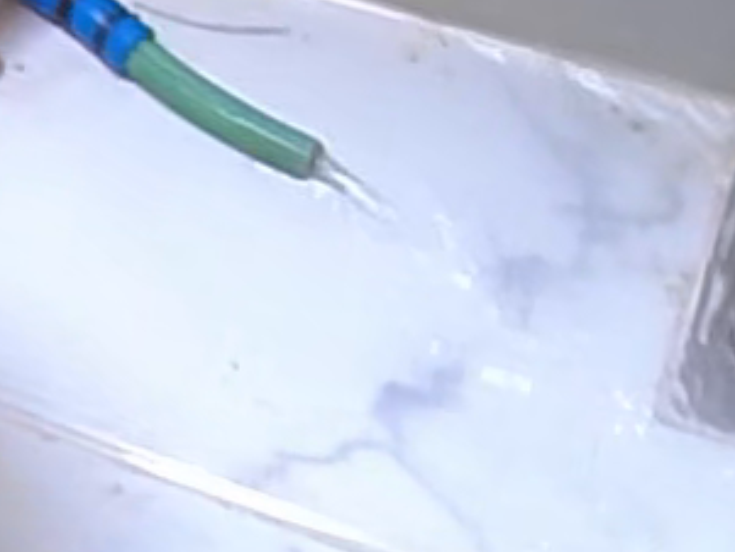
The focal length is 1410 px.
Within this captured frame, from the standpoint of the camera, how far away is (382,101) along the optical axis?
1.623 ft

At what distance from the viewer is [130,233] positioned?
479mm

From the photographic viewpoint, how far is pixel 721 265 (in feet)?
1.583

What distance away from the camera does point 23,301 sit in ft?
1.534

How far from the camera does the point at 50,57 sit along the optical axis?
1.652 feet

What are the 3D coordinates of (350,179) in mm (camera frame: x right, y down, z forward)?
(-6, -32, 482)

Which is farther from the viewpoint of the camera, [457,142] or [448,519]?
[457,142]

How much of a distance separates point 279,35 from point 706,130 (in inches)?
5.96

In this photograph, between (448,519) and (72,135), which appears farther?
(72,135)

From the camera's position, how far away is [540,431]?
0.457 meters

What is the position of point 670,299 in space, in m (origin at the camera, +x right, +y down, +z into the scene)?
(0.100, 0.008, 0.478)

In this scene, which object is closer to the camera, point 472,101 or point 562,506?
point 562,506

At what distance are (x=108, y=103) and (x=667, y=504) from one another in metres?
0.234

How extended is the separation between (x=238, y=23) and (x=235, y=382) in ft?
0.437

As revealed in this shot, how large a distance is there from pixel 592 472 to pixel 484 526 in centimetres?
3.9

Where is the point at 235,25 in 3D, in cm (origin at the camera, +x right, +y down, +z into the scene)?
(-4.7, -8.8, 50.9)

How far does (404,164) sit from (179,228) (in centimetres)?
7.9

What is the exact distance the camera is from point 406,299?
47.1 centimetres

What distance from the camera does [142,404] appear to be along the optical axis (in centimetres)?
45.4

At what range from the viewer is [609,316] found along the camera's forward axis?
18.71 inches

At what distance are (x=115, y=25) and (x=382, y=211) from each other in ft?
0.365
